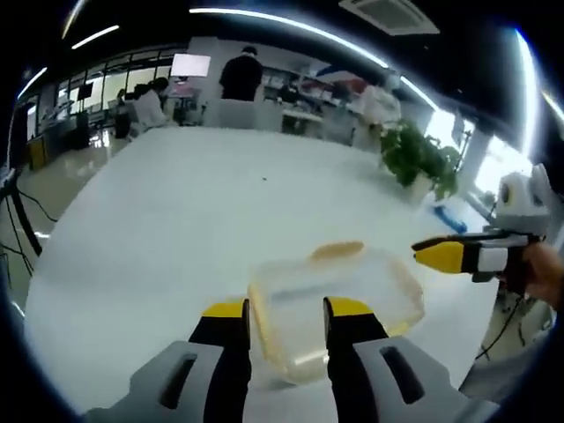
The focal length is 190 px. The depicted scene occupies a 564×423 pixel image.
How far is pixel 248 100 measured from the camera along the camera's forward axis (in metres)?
1.902

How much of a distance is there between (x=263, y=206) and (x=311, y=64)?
17.092ft

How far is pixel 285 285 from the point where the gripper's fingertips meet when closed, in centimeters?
10.7

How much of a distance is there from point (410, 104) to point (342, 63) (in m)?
2.351

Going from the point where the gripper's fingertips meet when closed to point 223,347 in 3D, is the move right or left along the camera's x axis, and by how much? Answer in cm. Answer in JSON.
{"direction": "left", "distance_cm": 2.3}

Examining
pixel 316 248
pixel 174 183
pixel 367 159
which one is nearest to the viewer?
pixel 316 248

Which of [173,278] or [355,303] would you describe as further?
[173,278]

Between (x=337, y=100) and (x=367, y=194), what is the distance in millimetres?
4725

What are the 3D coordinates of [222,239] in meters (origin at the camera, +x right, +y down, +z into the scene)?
(-0.096, 0.041, 0.262)

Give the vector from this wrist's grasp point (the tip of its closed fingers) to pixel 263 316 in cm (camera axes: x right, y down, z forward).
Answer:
(-2.4, 6.5, 5.6)

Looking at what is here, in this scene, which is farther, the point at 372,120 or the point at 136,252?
the point at 372,120

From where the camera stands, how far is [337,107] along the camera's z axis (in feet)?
13.396

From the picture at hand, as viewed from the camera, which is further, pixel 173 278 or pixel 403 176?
pixel 403 176

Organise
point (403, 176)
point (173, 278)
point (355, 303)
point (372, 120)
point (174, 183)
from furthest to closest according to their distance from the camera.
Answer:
point (372, 120), point (403, 176), point (174, 183), point (173, 278), point (355, 303)

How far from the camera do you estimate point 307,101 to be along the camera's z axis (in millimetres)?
4236

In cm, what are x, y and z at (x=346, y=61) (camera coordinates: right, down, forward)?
(159.2, -400.9, 357.5)

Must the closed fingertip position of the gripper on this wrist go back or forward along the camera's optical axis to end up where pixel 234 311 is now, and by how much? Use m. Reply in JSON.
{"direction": "back", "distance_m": 0.039}

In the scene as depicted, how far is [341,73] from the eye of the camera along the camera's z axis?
4.124m

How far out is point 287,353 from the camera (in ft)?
0.485

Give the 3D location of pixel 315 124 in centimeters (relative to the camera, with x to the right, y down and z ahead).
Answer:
(55.0, -165.7, 326.4)

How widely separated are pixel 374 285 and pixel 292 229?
0.165m

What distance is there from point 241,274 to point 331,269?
129 mm

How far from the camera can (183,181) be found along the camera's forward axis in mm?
366

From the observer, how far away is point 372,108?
122.8cm

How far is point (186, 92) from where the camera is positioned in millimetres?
1957

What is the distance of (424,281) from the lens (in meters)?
0.265

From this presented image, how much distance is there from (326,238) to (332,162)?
48.9 cm
